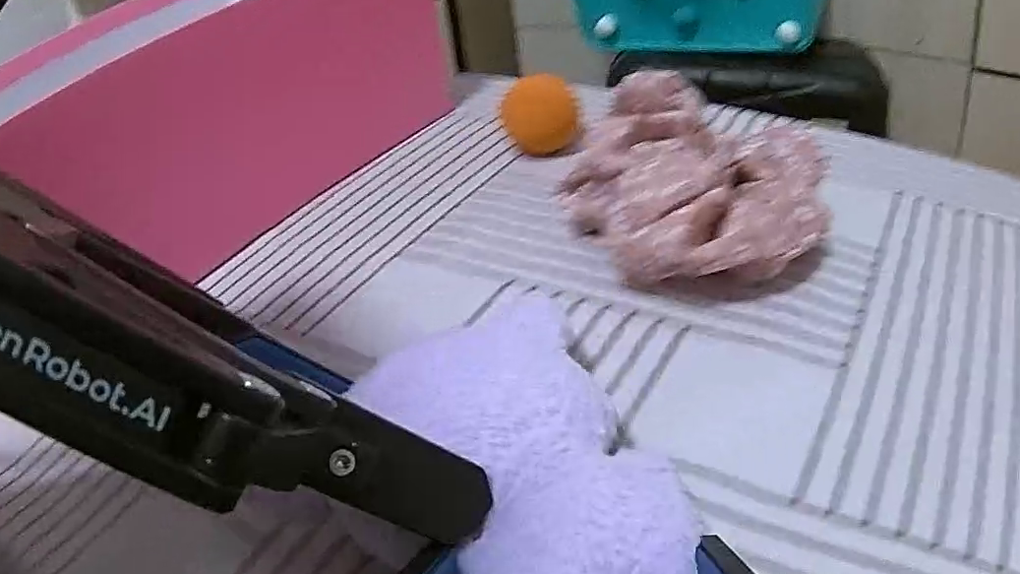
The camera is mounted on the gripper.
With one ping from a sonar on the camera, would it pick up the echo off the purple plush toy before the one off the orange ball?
Yes.
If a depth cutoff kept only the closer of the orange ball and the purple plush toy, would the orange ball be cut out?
Yes.
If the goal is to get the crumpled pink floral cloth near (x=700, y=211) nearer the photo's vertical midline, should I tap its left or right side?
Right.
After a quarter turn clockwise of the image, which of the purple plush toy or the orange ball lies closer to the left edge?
The purple plush toy.
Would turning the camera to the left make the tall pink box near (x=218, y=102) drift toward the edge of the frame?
No.
